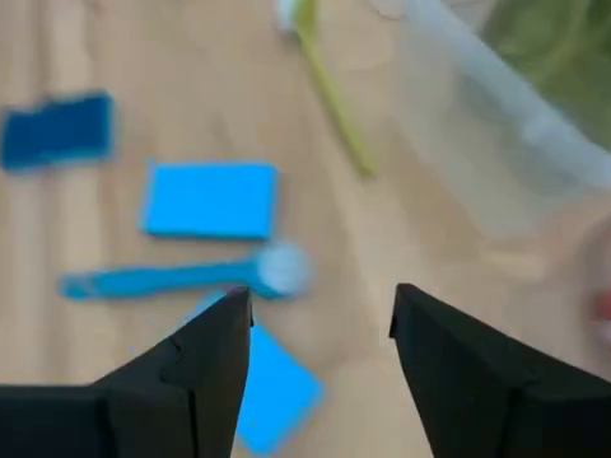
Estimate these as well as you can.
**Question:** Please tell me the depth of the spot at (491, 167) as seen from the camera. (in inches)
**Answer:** 11.1

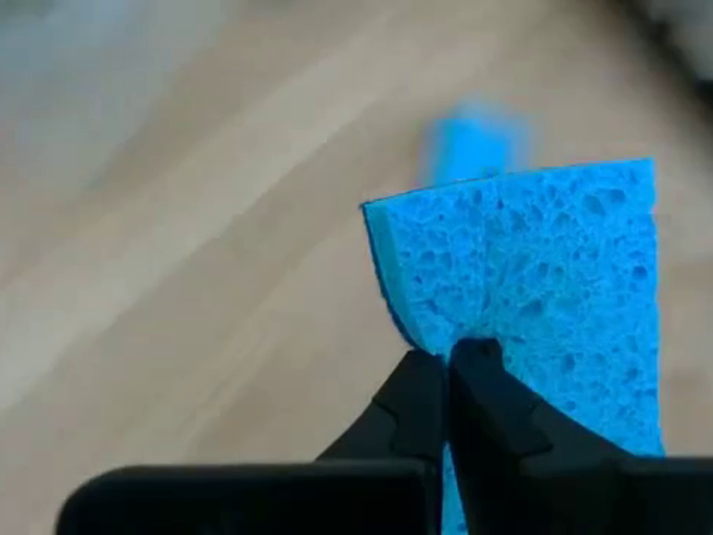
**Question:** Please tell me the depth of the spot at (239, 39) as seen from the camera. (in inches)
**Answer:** 12.1

